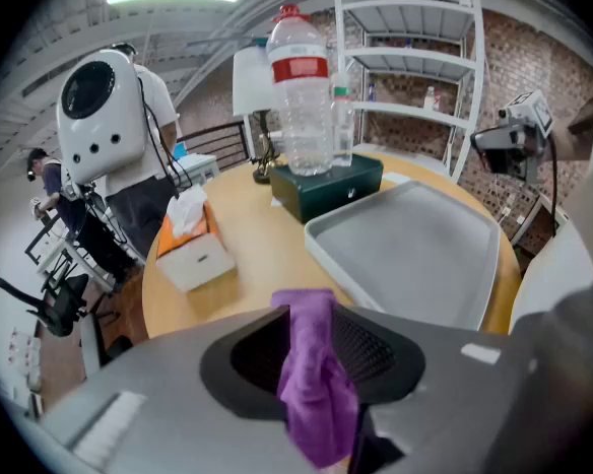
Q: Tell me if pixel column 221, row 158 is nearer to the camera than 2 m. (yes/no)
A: No
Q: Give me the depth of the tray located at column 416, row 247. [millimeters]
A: Maybe 208 mm.
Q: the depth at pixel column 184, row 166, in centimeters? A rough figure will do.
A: About 86 cm from the camera.
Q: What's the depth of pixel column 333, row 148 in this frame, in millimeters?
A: 312 mm, roughly.
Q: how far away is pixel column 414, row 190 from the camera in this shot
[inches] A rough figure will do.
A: It's 13 in away.
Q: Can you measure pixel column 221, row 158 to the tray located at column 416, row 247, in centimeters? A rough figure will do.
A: About 381 cm, straight-line.
